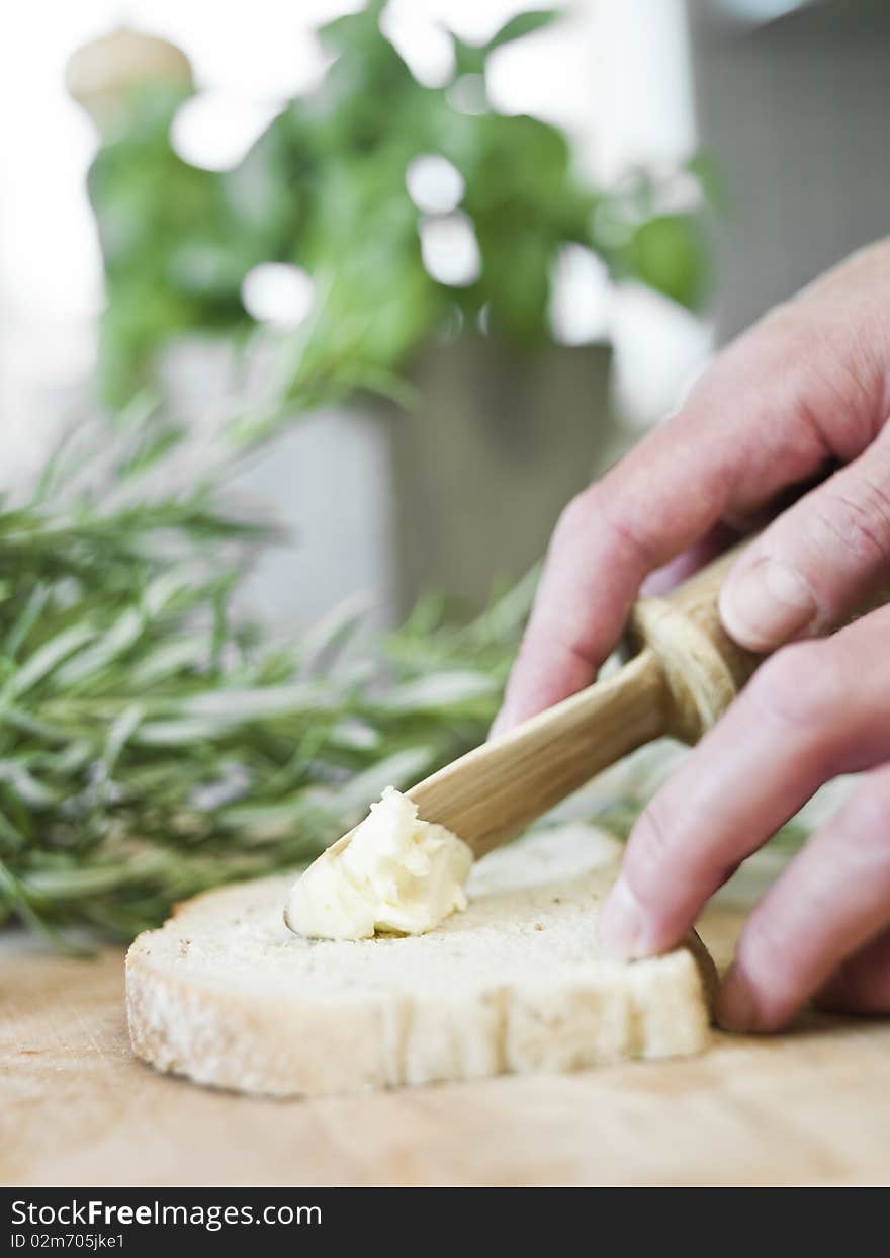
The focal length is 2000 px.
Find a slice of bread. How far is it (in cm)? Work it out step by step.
Pixel: (414, 988)
Edges: (127, 1008), (705, 962)
Apparent size = sqrt((705 - 127)**2 + (1008 - 962)**2) = 580 px
True size ~ 11.0 cm
Depth = focal length * true size / apparent size = 2000 * 11.0 / 580 = 37.9 cm
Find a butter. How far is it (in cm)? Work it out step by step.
Pixel: (382, 876)
Edges: (284, 920), (465, 844)
Apparent size = sqrt((465 - 284)**2 + (920 - 844)**2) = 196 px
True size ~ 4.0 cm
Depth = focal length * true size / apparent size = 2000 * 4.0 / 196 = 40.8 cm
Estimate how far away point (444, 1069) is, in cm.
37.2
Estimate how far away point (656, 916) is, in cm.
38.2
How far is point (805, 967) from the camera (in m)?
0.371
